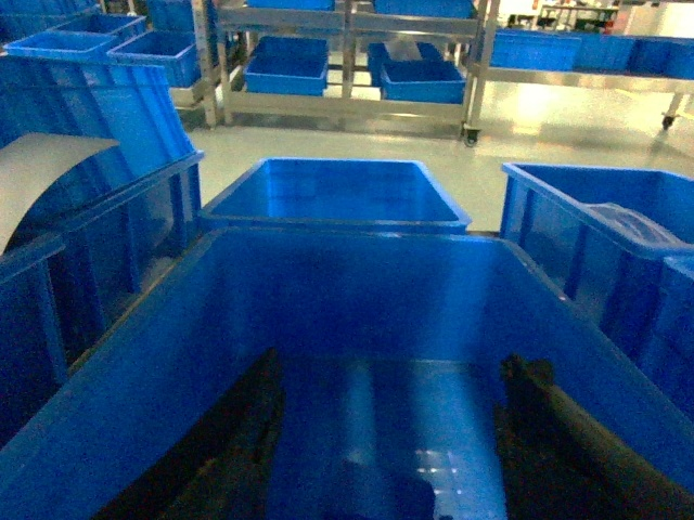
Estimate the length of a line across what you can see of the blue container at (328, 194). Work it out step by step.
Physical size ~ 31.6 cm
Opposite edges: (222, 193), (450, 197)
Size in pixels = sqrt((450 - 222)**2 + (197 - 193)**2) = 228 px
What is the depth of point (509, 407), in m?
0.093
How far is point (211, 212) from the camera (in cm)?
52.8
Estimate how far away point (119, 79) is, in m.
0.630
